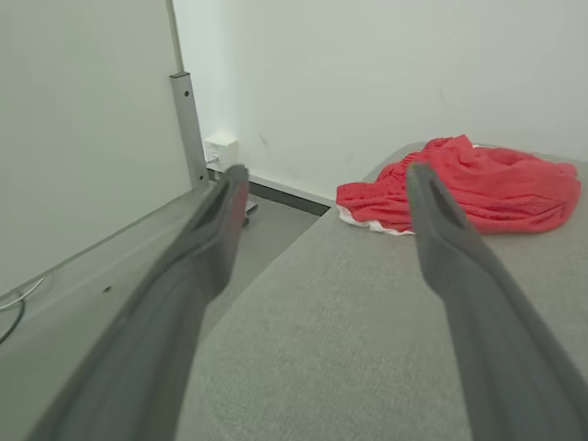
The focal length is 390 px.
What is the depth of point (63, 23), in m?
0.693
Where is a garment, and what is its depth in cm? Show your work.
Position in the image: (476, 188)
Edge pixels: (344, 184), (580, 184)
Size in pixels = 580 - 344 = 236 px
True size ≈ 23.8 cm
Distance from the camera = focal length * true size / size in pixels = 390 * 23.8 / 236 = 39.3 cm
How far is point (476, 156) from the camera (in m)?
0.422
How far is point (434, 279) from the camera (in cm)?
8.8
